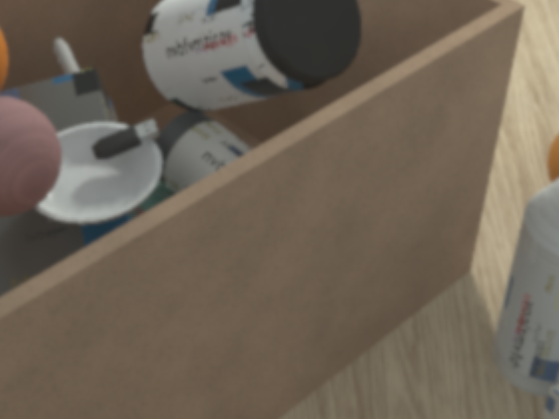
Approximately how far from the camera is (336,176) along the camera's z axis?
25.63 inches

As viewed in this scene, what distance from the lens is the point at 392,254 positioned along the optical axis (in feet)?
2.461

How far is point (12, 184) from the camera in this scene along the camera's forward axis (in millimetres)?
650

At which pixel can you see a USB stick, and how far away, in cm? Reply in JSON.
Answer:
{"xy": [124, 140], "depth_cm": 71.7}

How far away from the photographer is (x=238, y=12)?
2.263 ft

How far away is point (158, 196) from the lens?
800 millimetres

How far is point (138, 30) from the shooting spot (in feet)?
3.010
